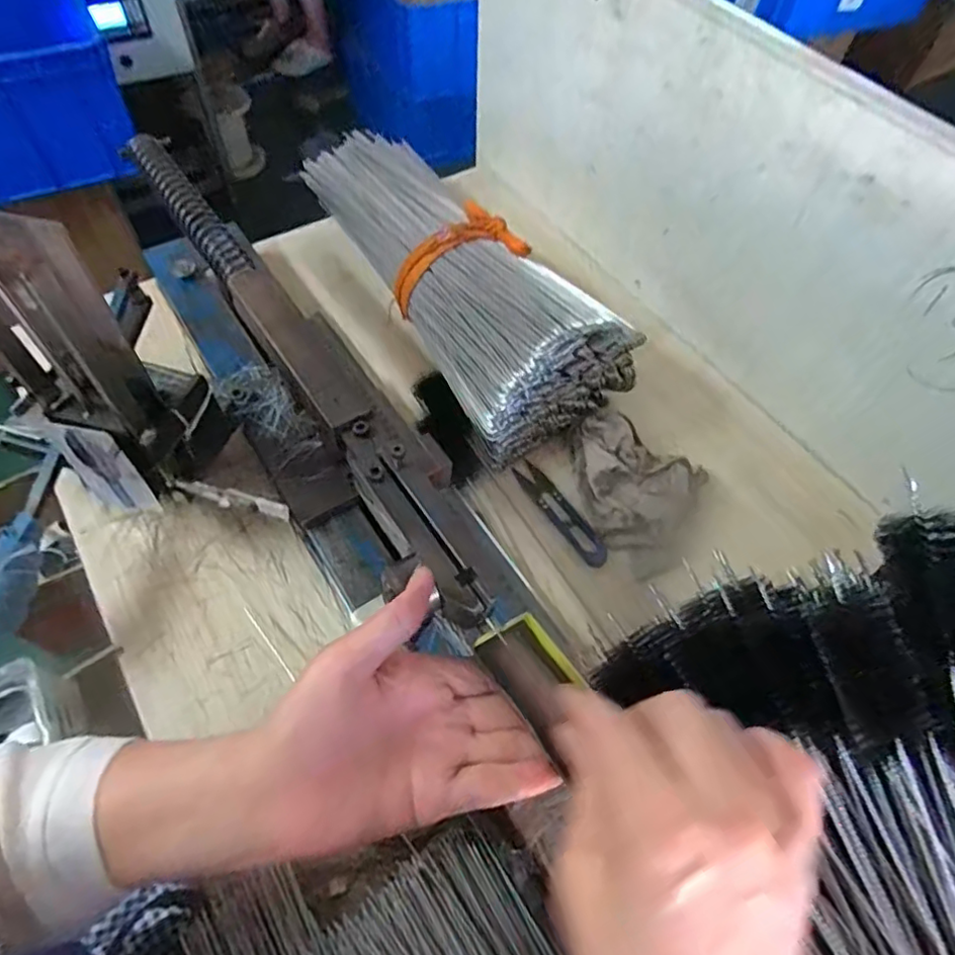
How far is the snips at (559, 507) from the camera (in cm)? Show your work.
Edges: (518, 463), (604, 564)
True span ≈ 11.6 cm
Apparent span = sqrt((604 - 518)^2 + (564 - 463)^2) = 133 px
Focal length ≈ 600 px
Distance = focal length * true span / apparent span = 600 * 11.6 / 133 = 52.3 cm
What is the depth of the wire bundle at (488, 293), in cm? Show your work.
Edges: (357, 130), (553, 435)
True span ≈ 36.3 cm
Apparent span = sqrt((553 - 357)^2 + (435 - 130)^2) = 363 px
Distance = focal length * true span / apparent span = 600 * 36.3 / 363 = 60.0 cm
